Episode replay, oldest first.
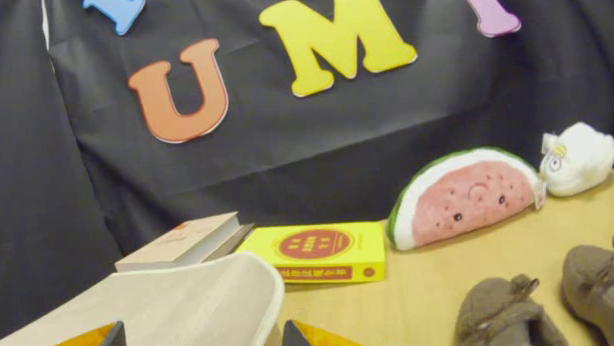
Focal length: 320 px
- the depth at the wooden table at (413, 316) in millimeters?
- 359 millimeters
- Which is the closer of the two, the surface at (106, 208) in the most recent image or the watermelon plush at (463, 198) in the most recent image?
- The watermelon plush at (463, 198) in the most recent image
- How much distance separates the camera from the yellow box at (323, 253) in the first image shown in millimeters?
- 501 millimeters
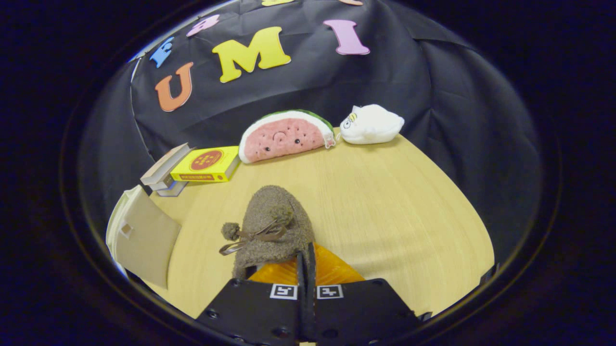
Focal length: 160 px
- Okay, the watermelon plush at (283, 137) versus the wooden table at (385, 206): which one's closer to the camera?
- The wooden table
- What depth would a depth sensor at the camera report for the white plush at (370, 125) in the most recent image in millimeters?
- 389 millimeters
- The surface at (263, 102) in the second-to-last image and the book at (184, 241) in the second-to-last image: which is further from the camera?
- The surface at (263, 102) in the second-to-last image
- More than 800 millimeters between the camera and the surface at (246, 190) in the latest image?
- No
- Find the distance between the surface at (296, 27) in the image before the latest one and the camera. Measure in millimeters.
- 810 millimeters
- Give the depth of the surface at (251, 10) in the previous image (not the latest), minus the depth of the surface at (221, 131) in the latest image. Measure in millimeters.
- 124 millimeters
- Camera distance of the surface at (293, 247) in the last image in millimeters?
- 115 millimeters
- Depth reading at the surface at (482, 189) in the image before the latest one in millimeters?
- 507 millimeters
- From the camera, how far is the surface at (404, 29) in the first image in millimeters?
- 775 millimeters
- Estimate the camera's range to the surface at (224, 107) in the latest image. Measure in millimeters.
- 608 millimeters
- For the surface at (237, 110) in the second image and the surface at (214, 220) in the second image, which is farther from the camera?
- The surface at (237, 110) in the second image
